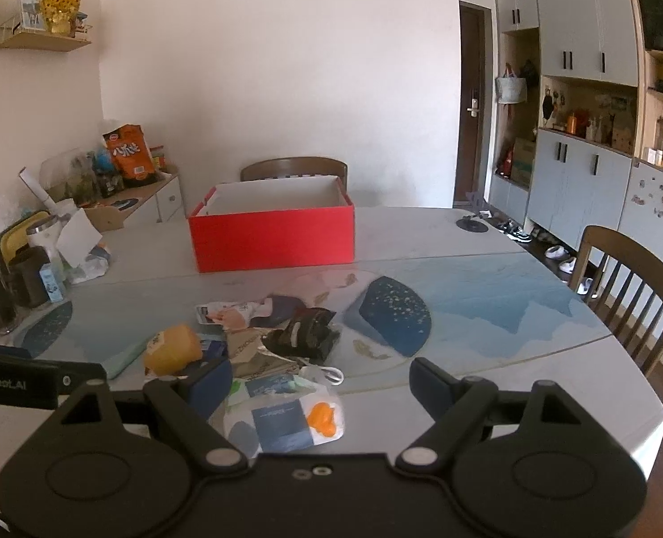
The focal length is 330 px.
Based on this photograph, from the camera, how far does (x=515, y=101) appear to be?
2.502 m

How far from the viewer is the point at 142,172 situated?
43.86 inches

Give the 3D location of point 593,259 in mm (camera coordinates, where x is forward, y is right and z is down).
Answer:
(1811, 1849, -94)

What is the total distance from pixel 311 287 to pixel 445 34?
1.387 metres

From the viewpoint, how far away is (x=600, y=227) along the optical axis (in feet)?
2.446

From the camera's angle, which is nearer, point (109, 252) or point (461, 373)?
point (461, 373)

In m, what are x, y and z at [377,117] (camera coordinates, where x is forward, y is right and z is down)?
(1.343, 0.204, -0.666)

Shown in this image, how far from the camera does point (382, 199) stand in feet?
5.041

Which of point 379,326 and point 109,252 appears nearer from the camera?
point 379,326

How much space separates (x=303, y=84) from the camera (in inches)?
48.68

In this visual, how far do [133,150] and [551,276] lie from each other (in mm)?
1372

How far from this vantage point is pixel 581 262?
82.3 cm

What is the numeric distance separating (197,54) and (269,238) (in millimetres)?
1115

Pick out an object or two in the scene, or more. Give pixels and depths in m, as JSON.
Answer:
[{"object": "dark packet", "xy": [306, 338], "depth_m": 0.347}, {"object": "orange pouch", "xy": [172, 350], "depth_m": 0.326}, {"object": "open red box", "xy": [272, 240], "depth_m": 0.549}]

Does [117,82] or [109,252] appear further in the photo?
[117,82]

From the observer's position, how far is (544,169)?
2.194 meters

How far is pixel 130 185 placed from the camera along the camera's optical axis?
112.7 centimetres

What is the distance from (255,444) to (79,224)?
59.6 cm
